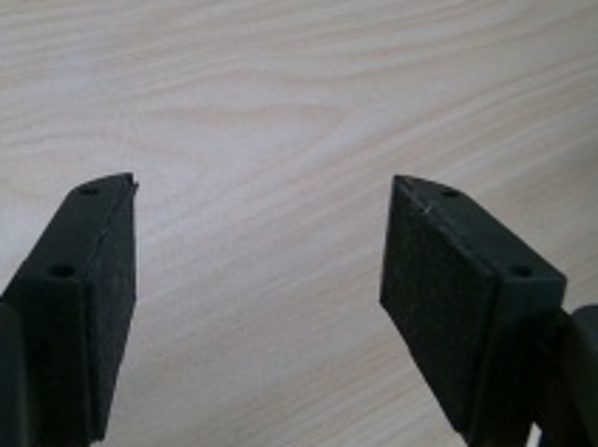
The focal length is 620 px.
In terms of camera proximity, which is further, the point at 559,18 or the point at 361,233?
the point at 559,18

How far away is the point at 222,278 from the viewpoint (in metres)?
0.18

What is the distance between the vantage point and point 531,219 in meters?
0.23

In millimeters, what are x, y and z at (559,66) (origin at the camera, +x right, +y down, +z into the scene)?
(110, -67, 278)

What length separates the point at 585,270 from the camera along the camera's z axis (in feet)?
0.74

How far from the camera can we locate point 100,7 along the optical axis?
0.21 meters

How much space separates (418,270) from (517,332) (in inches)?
0.89

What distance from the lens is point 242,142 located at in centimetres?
20.3

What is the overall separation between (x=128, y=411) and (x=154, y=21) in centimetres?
13.7

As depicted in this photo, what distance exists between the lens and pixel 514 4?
291 mm

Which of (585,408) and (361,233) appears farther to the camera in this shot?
(361,233)

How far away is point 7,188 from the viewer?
16.8cm

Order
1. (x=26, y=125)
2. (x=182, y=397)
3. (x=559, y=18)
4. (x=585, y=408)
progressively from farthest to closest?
1. (x=559, y=18)
2. (x=26, y=125)
3. (x=182, y=397)
4. (x=585, y=408)

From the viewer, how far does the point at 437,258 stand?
97 millimetres

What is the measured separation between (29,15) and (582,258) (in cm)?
20.9

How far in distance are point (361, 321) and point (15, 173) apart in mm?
111

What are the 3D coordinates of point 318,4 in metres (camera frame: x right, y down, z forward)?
(0.007, -0.088, 0.249)

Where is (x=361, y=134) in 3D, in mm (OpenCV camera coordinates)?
(21, -31, 222)

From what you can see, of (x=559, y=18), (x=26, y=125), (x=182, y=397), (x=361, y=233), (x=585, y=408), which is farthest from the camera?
(x=559, y=18)

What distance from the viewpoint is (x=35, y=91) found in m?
0.19

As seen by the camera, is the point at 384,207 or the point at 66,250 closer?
the point at 66,250

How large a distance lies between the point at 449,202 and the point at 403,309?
0.074ft

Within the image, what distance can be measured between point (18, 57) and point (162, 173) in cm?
6.2
